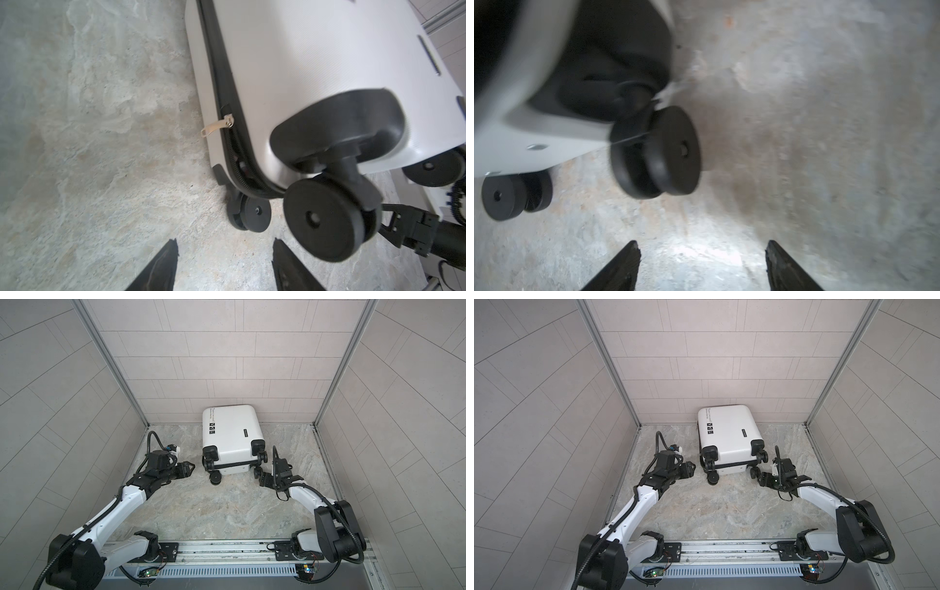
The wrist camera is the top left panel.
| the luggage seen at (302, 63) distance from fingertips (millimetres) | 123 |
